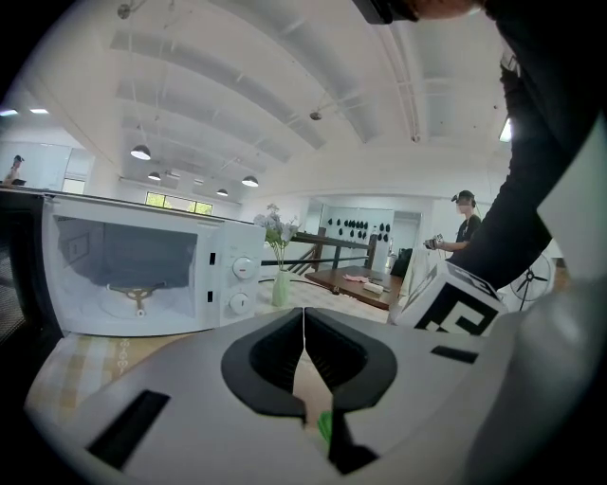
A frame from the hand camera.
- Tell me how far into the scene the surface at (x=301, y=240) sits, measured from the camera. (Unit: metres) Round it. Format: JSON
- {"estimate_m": 1.1}
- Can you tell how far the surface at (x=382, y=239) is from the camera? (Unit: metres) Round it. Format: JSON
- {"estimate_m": 4.3}
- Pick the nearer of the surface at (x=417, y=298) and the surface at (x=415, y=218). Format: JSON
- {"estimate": "surface at (x=417, y=298)"}
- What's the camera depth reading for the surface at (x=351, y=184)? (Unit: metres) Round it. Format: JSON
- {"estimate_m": 3.2}
